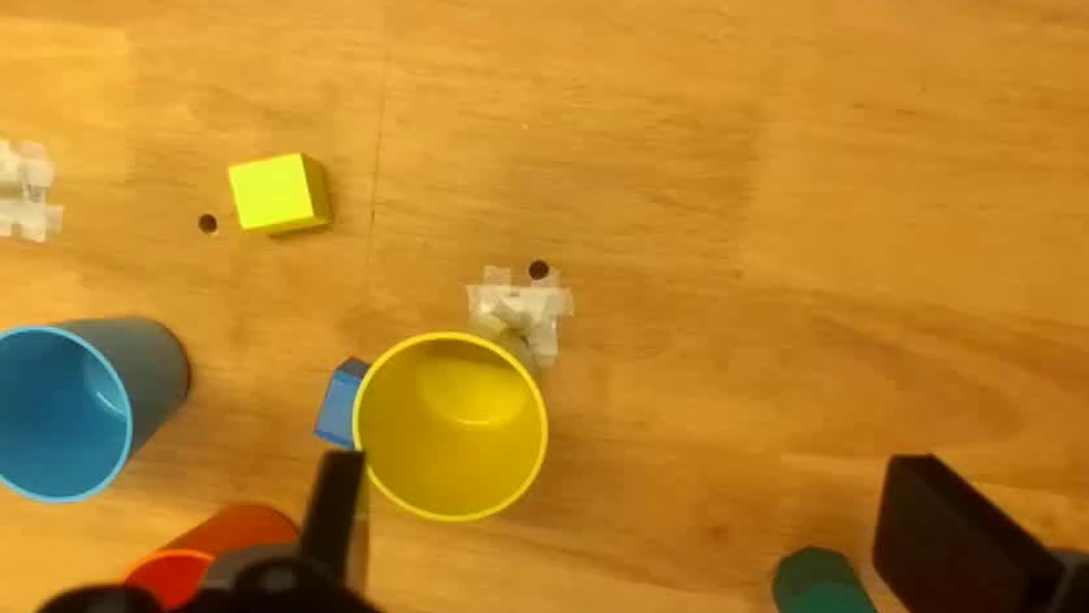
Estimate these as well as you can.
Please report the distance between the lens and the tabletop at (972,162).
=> 395 mm
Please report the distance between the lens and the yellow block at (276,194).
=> 419 mm
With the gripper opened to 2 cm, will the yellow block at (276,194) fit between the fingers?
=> no
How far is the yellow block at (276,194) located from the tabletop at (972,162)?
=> 293 mm
